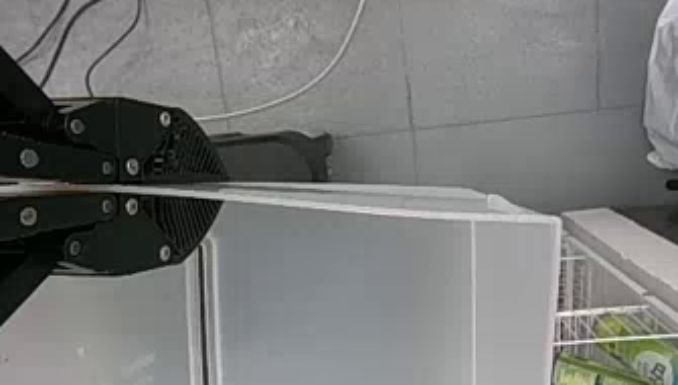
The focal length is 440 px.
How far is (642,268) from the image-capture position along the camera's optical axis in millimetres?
661

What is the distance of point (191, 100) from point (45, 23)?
366 millimetres

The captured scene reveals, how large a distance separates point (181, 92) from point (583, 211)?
3.106 feet

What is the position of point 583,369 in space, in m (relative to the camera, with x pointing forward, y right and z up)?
(0.592, 0.338, -0.245)

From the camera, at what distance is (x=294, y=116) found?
0.991 metres

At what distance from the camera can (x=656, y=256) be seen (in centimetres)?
69.8

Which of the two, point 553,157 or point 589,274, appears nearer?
point 589,274

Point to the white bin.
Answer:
(353, 300)

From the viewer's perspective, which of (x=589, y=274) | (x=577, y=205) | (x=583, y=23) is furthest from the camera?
(x=577, y=205)

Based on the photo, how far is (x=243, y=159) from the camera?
67.9cm

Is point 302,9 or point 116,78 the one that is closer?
point 302,9

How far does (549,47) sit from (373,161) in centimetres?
44.7

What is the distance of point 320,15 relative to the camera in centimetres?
93.8

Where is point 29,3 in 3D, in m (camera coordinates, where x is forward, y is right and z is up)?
(0.991, -0.689, 0.422)

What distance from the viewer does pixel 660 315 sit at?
566 mm

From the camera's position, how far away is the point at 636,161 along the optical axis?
93.9 centimetres

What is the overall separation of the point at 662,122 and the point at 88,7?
1240 millimetres

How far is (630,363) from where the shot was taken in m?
0.548
